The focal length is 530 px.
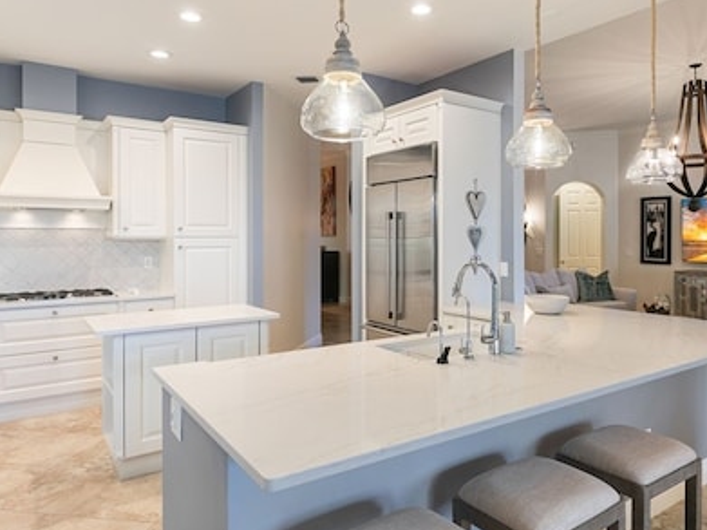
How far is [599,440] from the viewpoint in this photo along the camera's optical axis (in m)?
1.98

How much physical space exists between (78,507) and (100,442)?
921 millimetres

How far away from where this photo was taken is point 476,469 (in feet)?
6.54

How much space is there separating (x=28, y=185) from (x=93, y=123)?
0.77 meters

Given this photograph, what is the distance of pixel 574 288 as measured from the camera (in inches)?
262

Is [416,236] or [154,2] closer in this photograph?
[154,2]

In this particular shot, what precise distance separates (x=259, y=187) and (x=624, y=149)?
605 centimetres

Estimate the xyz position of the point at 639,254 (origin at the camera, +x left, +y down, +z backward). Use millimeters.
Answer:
(-4406, -175, -7854)

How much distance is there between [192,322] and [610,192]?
7.21m

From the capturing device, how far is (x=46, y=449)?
364 centimetres

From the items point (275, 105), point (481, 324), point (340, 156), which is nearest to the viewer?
point (481, 324)

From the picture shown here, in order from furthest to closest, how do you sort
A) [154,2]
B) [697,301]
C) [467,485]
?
[697,301]
[154,2]
[467,485]

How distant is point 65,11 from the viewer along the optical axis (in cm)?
333

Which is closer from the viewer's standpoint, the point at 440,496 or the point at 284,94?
the point at 440,496

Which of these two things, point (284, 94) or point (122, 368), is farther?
point (284, 94)

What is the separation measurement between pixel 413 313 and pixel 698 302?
205 inches

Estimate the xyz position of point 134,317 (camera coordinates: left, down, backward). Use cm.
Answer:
(132, 31, -335)

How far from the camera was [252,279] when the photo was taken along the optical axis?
5.00 meters

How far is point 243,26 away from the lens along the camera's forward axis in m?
3.49

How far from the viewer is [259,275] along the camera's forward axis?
196 inches

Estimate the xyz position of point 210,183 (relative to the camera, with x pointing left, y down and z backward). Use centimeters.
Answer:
(126, -74, -479)

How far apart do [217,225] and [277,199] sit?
0.62m

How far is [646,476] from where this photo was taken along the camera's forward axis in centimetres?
182
